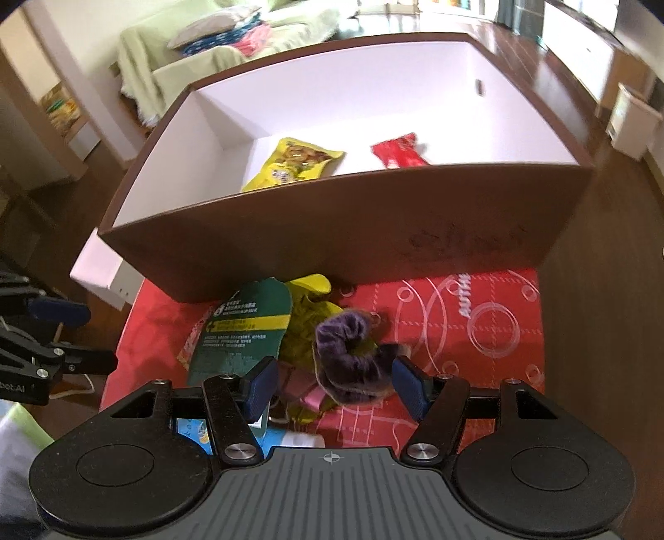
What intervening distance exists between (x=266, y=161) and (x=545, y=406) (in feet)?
1.070

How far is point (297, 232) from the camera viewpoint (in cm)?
18.4

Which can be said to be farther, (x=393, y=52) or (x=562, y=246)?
(x=562, y=246)

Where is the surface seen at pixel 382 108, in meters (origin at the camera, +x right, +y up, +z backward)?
(0.064, 0.221, -0.335)

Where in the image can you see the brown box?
(353, 233)

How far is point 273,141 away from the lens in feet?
1.199

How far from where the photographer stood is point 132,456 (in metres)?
0.047

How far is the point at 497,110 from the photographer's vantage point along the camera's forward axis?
0.783ft

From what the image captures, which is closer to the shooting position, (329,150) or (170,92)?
(329,150)

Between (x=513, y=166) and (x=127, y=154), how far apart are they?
2.200 metres

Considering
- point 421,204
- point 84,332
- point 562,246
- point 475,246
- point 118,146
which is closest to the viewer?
point 421,204

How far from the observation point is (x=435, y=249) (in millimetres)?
200

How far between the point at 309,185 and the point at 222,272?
11.2 cm

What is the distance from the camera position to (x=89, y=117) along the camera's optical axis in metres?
1.283

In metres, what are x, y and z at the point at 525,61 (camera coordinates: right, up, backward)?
(1.635, 1.903, -1.689)

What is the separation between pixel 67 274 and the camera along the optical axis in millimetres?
1350

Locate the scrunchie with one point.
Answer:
(349, 353)

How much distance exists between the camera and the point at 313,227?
0.591ft

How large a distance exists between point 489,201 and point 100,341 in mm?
1455
